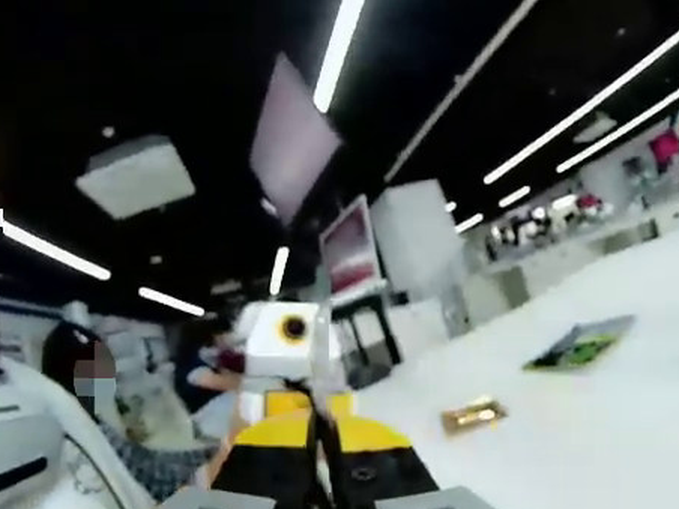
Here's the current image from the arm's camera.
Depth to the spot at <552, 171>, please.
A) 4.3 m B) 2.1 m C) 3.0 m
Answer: A)
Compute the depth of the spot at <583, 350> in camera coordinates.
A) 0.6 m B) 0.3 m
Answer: B)
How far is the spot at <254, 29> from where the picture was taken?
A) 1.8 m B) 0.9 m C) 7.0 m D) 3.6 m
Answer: A)
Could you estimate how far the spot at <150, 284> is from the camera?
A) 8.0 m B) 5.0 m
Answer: B)
